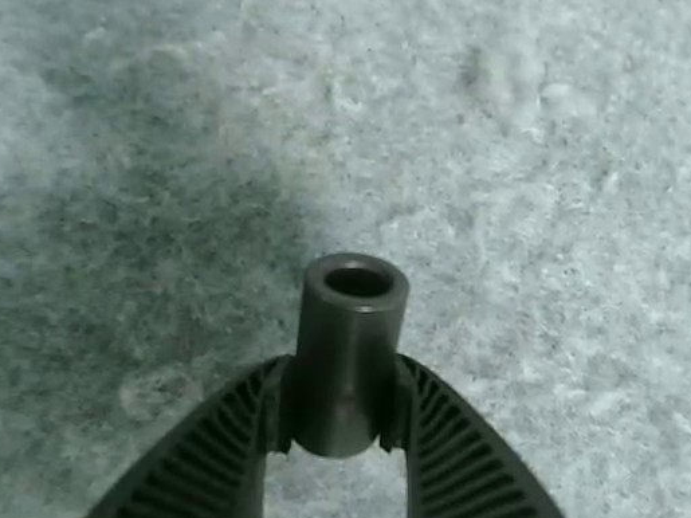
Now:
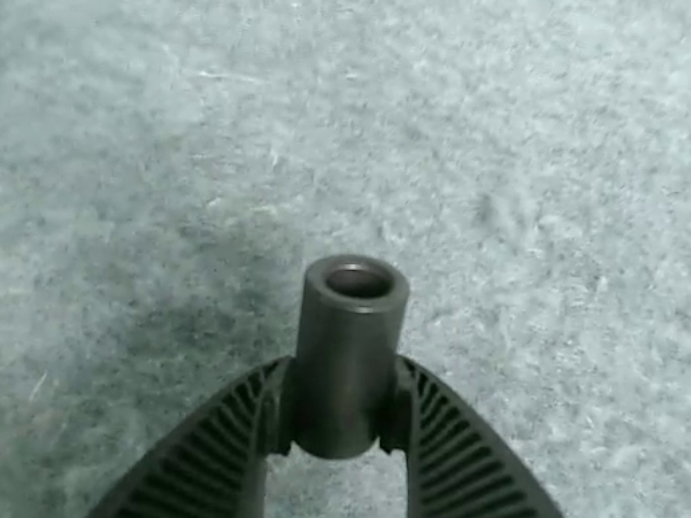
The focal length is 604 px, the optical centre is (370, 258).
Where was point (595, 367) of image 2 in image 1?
[586, 289]
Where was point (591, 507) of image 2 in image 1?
[556, 461]
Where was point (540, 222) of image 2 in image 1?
[543, 92]
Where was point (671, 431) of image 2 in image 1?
[665, 371]
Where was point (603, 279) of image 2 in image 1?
[613, 175]
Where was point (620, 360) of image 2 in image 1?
[618, 281]
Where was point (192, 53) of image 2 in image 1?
out of view
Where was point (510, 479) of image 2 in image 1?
on the gripper
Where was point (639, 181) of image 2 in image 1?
[678, 41]
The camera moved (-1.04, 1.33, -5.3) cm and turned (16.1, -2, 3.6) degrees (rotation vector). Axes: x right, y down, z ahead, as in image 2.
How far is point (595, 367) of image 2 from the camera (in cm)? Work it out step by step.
Match in image 1: (586, 289)
Lens distortion: small
Without the rotation = (586, 289) rotated by (-16.1, 2, -3.6) degrees = (630, 452)
Parallax in y = 452 - 367 = 85 px
Pixels from centre = 452 - 258 = 194 px
Depth = (focal length * move down - pixels from centre * move ahead) / parallax = (604 * 1.33 - 194 * (-5.3)) / 85 = (803.32 - (-1028.2)) / 85 = 1831.52 / 85 = 21.5 cm
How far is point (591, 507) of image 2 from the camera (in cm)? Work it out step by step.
Match in image 1: (556, 461)
Lens distortion: small
Without the rotation = (556, 461) rotated by (-16.1, 2, -3.6) degrees = (630, 664)
Parallax in y = 664 - 507 = 157 px
Pixels from centre = 664 - 258 = 406 px
Depth = (focal length * move down - pixels from centre * move ahead) / parallax = (604 * 1.33 - 406 * (-5.3)) / 157 = (803.32 - (-2151.8)) / 157 = 2955.12 / 157 = 18.8 cm
